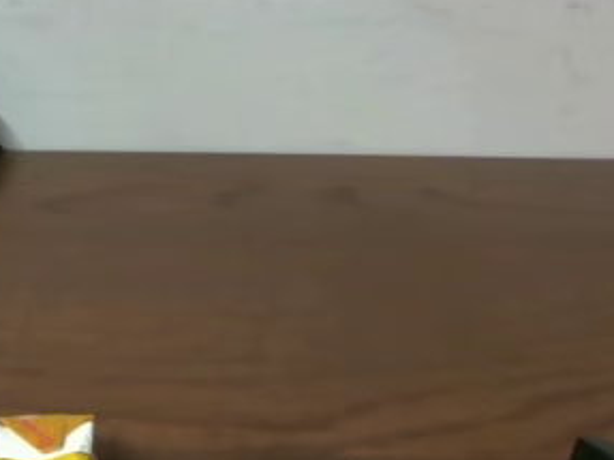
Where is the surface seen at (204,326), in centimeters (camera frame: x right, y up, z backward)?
(-5.9, -5.5, -39.0)

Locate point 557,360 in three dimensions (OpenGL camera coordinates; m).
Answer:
(0.131, -0.070, -0.392)

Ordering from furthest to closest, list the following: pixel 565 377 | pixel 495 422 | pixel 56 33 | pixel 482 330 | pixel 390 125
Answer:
pixel 390 125, pixel 56 33, pixel 482 330, pixel 565 377, pixel 495 422

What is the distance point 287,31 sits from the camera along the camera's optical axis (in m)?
0.57

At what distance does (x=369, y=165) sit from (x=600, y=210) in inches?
7.01

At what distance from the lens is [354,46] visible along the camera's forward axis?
58.4 cm

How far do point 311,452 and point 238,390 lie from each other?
0.05 meters

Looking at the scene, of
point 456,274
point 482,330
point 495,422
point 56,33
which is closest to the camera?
point 495,422

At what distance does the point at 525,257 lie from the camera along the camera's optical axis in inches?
19.24

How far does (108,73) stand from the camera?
1.868 ft

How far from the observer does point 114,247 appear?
458 mm

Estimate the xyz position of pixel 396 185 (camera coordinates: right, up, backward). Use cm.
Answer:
(6.9, 3.6, -57.6)

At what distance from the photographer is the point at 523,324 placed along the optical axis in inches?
16.54

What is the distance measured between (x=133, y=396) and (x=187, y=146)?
31.6cm

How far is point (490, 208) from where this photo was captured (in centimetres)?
55.2

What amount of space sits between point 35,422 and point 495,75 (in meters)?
0.49

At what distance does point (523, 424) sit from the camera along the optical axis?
34.6cm

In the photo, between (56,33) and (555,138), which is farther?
(555,138)

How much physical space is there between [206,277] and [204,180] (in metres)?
0.14

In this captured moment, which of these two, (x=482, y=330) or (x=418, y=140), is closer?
(x=482, y=330)

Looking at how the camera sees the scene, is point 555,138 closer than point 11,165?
No

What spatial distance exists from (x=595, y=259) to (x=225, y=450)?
30.1cm

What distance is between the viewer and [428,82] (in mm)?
606
